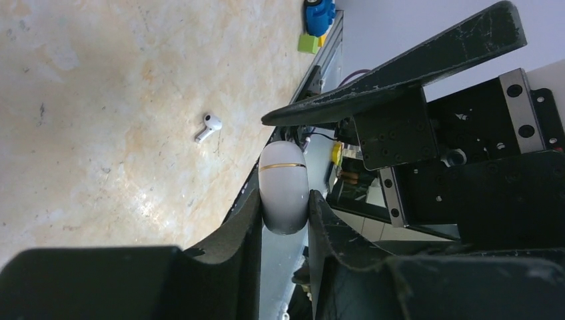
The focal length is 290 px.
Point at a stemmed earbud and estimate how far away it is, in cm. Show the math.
Location: (208, 127)
Edge pixels: (205, 139), (215, 116)
Size in pixels = √((215 - 205)² + (139 - 116)²) = 25 px
Actual size ≈ 2.5 cm
Distance = focal length · actual size / size in pixels = 290 · 2.5 / 25 = 29.0 cm
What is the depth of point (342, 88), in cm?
14.4
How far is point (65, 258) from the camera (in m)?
0.03
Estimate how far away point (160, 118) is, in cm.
22.0
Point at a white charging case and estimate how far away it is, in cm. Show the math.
Location: (283, 187)
Edge pixels: (279, 140), (288, 234)
Size in pixels = √((288 - 279)² + (234 - 140)²) = 94 px
Actual size ≈ 4.3 cm
Distance = focal length · actual size / size in pixels = 290 · 4.3 / 94 = 13.3 cm
